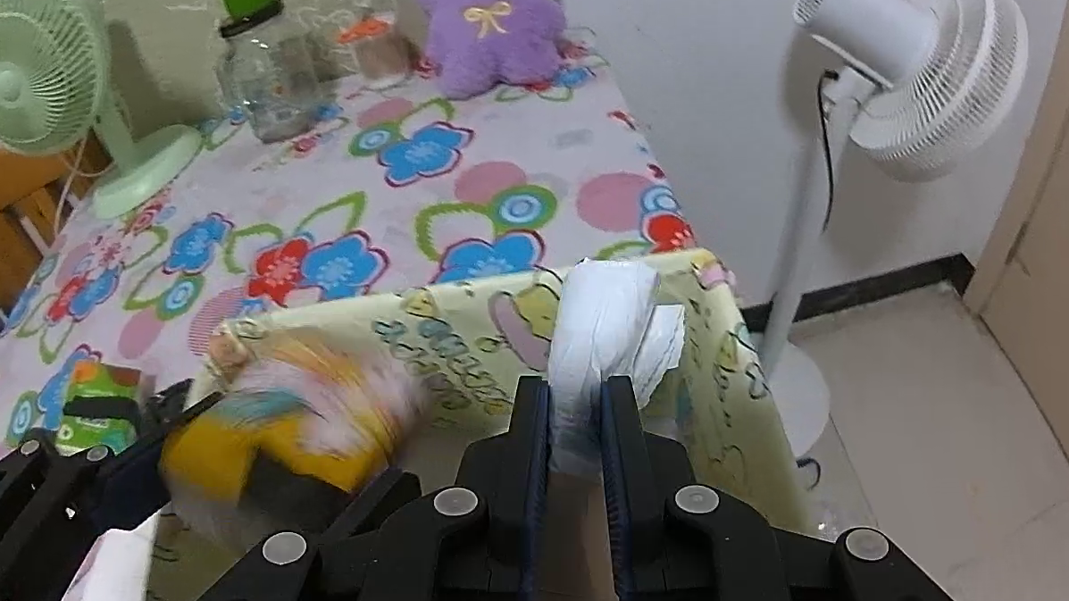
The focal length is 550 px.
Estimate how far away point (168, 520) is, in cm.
12.8
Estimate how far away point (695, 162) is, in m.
0.794
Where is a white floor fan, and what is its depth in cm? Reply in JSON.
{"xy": [934, 53], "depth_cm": 47.5}
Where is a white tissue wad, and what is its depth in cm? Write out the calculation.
Location: (612, 330)
Endpoints: (549, 359), (661, 377)
Span in the image = √((661 - 549)² + (377 - 359)²) = 113 px
Real span ≈ 2.9 cm
Depth = focal length × real span / span in the image = 550 × 2.9 / 113 = 14.1 cm
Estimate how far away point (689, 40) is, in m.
0.665
